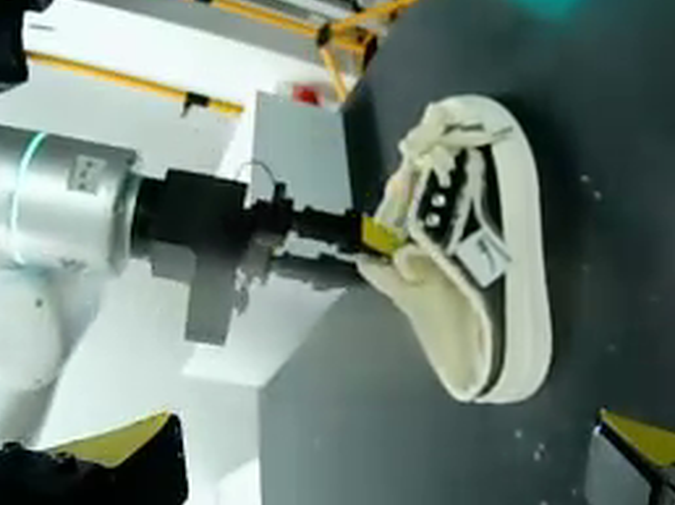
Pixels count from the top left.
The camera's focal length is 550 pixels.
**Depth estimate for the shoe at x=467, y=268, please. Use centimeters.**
roughly 36.3 cm

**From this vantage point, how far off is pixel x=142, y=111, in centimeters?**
roughly 215.6 cm

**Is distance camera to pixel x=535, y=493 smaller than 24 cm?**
nope

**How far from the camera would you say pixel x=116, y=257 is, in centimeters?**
roughly 36.7 cm

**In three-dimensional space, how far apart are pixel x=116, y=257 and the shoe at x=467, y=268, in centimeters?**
roughly 24.2 cm

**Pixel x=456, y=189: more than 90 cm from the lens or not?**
nope

